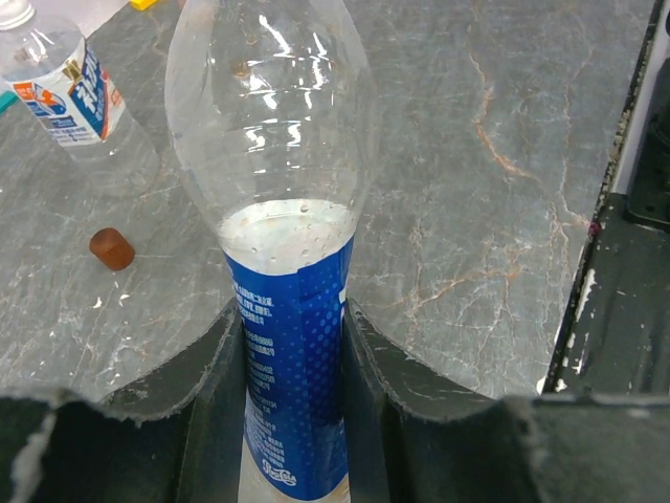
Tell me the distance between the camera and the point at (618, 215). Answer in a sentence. I'd estimate 367 millimeters.
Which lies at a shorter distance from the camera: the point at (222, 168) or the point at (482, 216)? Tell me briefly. Closer: the point at (222, 168)
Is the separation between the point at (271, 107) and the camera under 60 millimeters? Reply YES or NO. NO
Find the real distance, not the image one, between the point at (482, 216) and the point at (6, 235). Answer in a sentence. It comes to 470 millimeters.
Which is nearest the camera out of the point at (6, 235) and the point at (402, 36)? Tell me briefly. Going with the point at (6, 235).
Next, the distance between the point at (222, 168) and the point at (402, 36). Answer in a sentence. The distance is about 502 millimeters.
